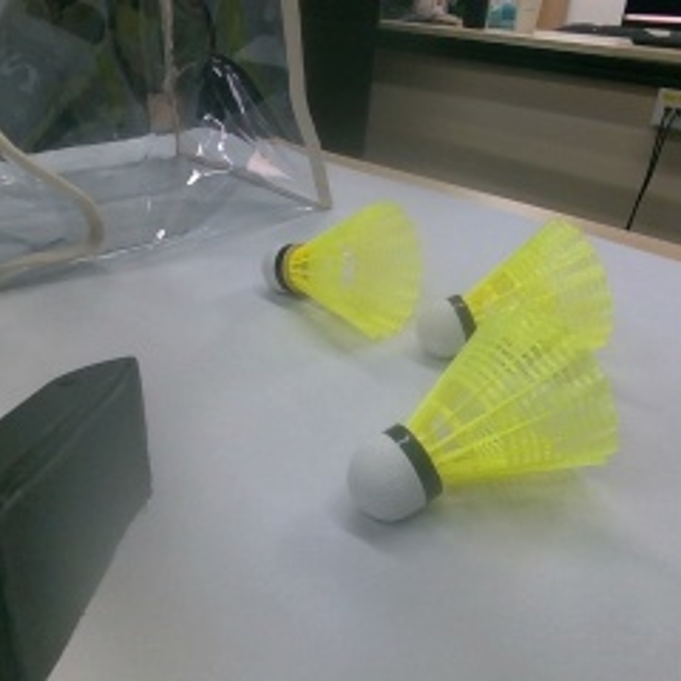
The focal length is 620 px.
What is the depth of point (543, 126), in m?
1.51
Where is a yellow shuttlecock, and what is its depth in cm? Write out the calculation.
Location: (356, 268)
Opposite edges: (330, 231), (380, 336)
Size in pixels = √((380 - 330)² + (336 - 231)²) = 116 px
Physical size ≈ 5.7 cm
Distance = focal length · physical size / size in pixels = 620 · 5.7 / 116 = 30.5 cm
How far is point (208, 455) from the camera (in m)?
0.22
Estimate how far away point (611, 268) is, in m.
0.40
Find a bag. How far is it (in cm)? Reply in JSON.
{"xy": [49, 72], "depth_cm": 29.5}
